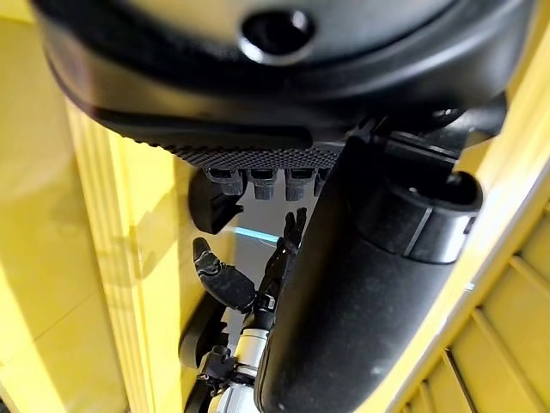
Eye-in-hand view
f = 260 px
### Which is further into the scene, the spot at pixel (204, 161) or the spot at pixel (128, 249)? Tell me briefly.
I think the spot at pixel (128, 249).

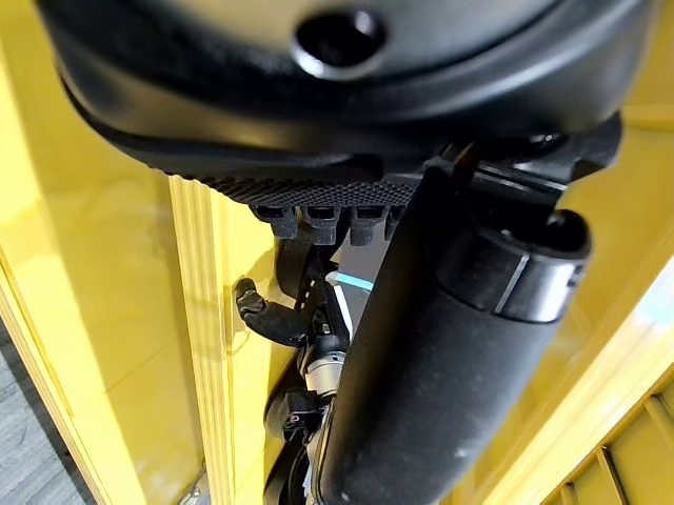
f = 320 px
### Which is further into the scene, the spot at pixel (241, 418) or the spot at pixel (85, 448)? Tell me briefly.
I think the spot at pixel (85, 448).

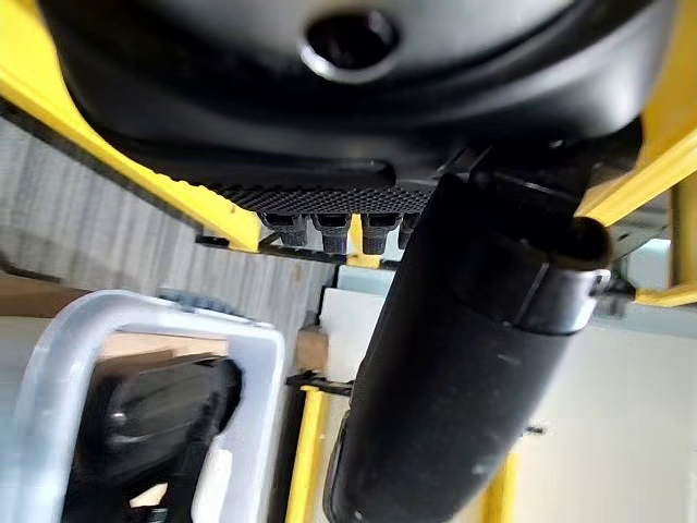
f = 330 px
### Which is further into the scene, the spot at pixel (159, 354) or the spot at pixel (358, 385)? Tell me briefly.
I think the spot at pixel (159, 354).

